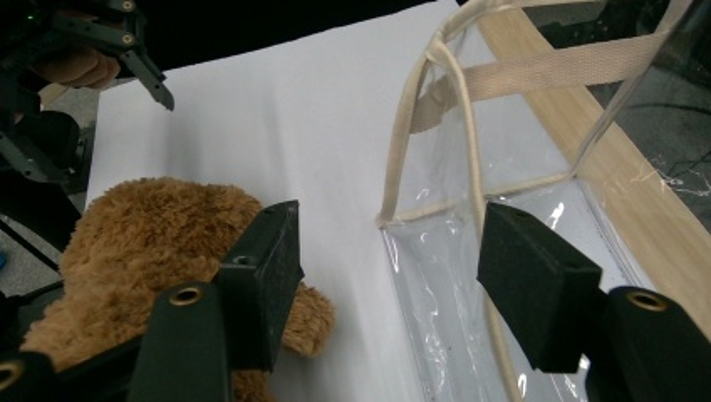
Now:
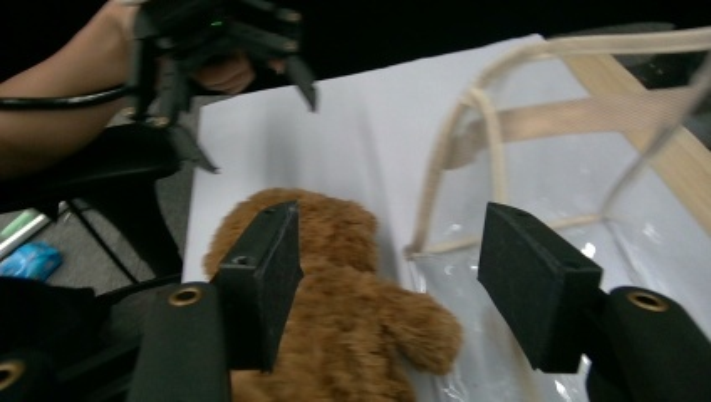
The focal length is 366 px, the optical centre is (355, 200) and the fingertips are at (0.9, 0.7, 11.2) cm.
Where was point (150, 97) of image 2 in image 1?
out of view
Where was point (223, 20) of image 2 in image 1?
[36, 14]
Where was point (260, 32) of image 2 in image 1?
[90, 25]
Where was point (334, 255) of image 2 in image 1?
[189, 246]
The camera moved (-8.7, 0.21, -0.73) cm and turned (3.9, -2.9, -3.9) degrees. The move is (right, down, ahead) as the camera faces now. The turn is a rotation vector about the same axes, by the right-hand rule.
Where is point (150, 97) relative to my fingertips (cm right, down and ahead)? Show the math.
Same point in image 1: out of view, so can't triangulate
Estimated depth: about 26.1 cm
Right of the camera: about -14.8 cm
Down from the camera: about -7.4 cm
Offset = (right, down, depth) - fingertips = (-14.8, -7.4, 26.1) - (0.9, 0.7, 11.2) = (-15.7, -8.1, 14.9) cm
Would the fingertips close on that exact spot? no
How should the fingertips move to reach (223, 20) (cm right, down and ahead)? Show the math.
Same point in image 1: (36, 14)
Lens distortion: small
With the camera's turn undone = (36, 14) rotated by (-3.9, 2.9, 3.9) degrees = (88, 32)
Parallax in x = 88 - 223 = -135 px
Pixels from centre = 88 - 355 = -267 px
Depth = (focal length * move right - pixels from centre * move ahead) / parallax = (366 * (-8.7) - (-267) * (-0.73)) / (-135) = (-3184.2 - 194.91) / (-135) = -3379.11 / (-135) = 25.0 cm
Right of the camera = (x - centre x) * depth / focal length = (223 - 355) * 25.0 / 366 = -9.0 cm
Down from the camera = (y - centre y) * depth / focal length = (20 - 200) * 25.0 / 366 = -12.3 cm
Offset = (right, down, depth) - fingertips = (-9.0, -12.3, 25.0) - (0.9, 0.7, 11.2) = (-9.9, -13.0, 13.8) cm
Would the fingertips close on that exact spot? no
